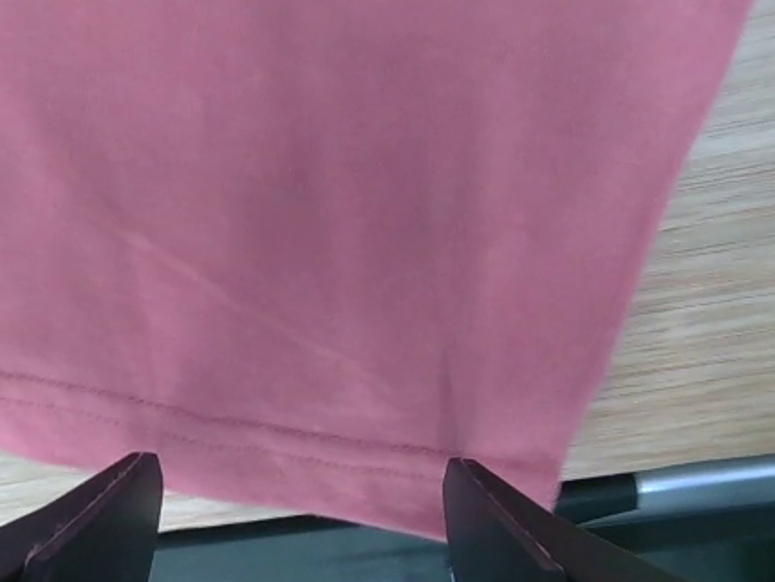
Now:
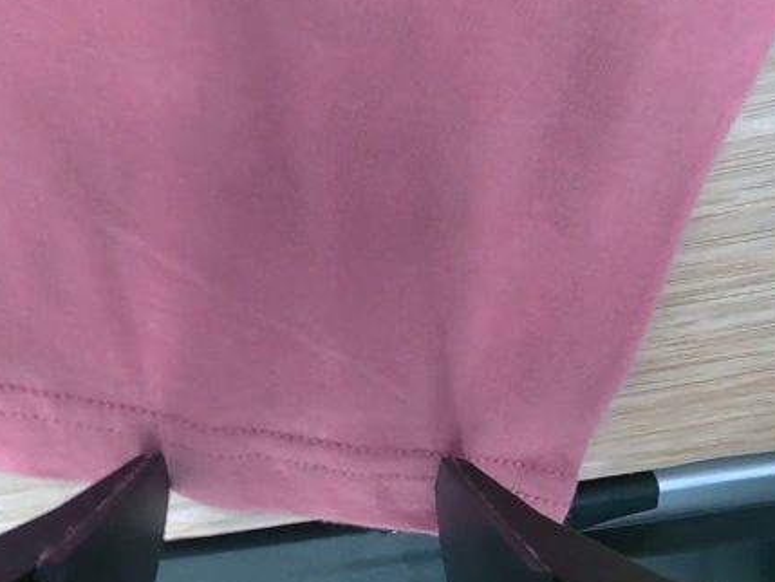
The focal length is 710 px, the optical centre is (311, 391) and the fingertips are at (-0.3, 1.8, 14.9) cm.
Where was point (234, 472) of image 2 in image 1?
[234, 464]
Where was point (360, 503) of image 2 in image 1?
[351, 497]
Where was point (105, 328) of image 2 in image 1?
[116, 324]
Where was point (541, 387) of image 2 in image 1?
[523, 388]
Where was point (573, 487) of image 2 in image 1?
[557, 486]
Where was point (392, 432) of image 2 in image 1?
[382, 428]
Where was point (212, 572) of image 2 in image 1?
[212, 562]
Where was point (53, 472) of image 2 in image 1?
[66, 460]
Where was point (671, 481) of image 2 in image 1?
[651, 483]
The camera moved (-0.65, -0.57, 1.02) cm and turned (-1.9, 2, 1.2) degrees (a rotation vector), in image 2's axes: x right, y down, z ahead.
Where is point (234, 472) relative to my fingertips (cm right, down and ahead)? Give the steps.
In image 1: (234, 464)
Lens distortion: small
With the camera's turn undone = (234, 464) rotated by (1.9, -2, -1.2) degrees = (210, 442)
Disparity in y = 442 - 472 = -30 px
Pixels from centre = 442 - 391 = 51 px
Depth = (focal length * move down - pixels from centre * move ahead) / disparity = (710 * (-0.57) - 51 * 1.02) / (-30) = (-404.7 - 52.02) / (-30) = -456.72 / (-30) = 15.2 cm
Right of the camera = (x - centre x) * depth / focal length = (234 - 311) * 15.2 / 710 = -1.6 cm
Down from the camera = (y - centre y) * depth / focal length = (472 - 391) * 15.2 / 710 = 1.7 cm
From the fingertips = (right, down, depth) - fingertips = (-1.6, 1.7, 15.2) - (-0.3, 1.8, 14.9) = (-1.3, -0.1, 0.3) cm
Would the fingertips close on that exact spot? yes
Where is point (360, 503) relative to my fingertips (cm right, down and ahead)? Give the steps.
In image 1: (351, 497)
Lens distortion: small
With the camera's turn undone = (351, 497) rotated by (1.9, -2, -1.2) degrees = (328, 472)
Disparity in x = 328 - 360 = -32 px
Pixels from centre = 328 - 311 = 17 px
Depth = (focal length * move right - pixels from centre * move ahead) / disparity = (710 * (-0.65) - 17 * 1.02) / (-32) = (-461.5 - 17.34) / (-32) = -478.84 / (-32) = 15.0 cm
Right of the camera = (x - centre x) * depth / focal length = (360 - 311) * 15.0 / 710 = 1.0 cm
Down from the camera = (y - centre y) * depth / focal length = (503 - 391) * 15.0 / 710 = 2.4 cm
From the fingertips = (right, down, depth) - fingertips = (1.0, 2.4, 15.0) - (-0.3, 1.8, 14.9) = (1.3, 0.6, 0.1) cm
Would the fingertips close on that exact spot? yes
